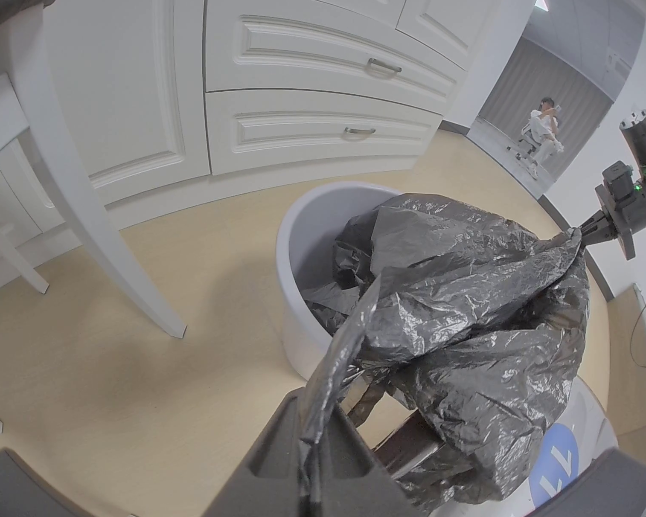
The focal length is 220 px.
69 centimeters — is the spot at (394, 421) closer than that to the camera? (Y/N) Y
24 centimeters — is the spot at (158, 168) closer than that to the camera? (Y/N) N
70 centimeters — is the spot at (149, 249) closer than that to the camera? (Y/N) Y
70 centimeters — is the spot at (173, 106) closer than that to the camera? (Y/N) Y
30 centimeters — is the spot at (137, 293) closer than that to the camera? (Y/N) Y
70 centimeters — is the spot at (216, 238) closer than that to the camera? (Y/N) Y
